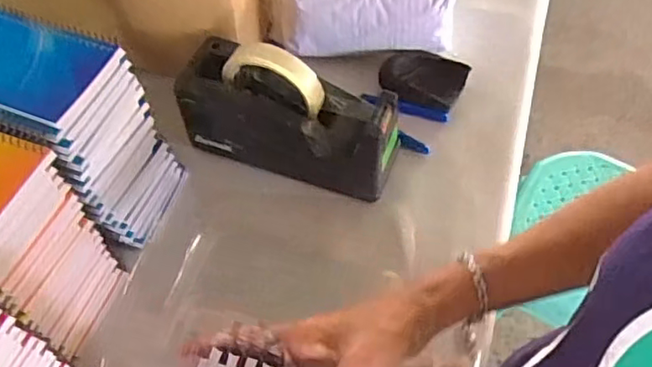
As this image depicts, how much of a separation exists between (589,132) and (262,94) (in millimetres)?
1304

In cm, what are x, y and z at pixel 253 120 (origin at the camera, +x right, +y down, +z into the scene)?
(-6.4, -5.7, 54.0)

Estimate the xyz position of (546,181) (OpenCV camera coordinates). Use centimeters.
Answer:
(32.0, -0.3, 88.0)

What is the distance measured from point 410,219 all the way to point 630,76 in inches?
55.49

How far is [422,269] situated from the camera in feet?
1.788

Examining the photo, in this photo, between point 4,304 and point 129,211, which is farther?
point 129,211

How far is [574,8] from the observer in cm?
177.9

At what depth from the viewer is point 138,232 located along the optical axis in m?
0.542

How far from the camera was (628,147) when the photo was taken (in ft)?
5.172

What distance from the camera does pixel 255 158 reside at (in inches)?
22.89

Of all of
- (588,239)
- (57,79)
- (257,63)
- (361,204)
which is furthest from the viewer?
(361,204)

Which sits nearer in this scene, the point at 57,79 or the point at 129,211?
the point at 57,79

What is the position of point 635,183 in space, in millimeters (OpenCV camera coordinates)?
(197, 0, 388)

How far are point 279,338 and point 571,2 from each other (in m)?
1.705

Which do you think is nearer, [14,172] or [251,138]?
[14,172]

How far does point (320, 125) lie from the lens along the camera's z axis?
1.778 feet

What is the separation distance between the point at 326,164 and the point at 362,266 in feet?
0.319

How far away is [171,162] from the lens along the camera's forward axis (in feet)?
1.840

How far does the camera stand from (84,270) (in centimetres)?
48.4

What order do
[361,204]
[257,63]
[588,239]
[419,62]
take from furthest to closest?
1. [419,62]
2. [361,204]
3. [257,63]
4. [588,239]

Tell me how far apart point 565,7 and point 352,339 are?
5.520ft

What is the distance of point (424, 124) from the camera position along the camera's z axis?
617 mm

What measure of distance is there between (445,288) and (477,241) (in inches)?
7.04
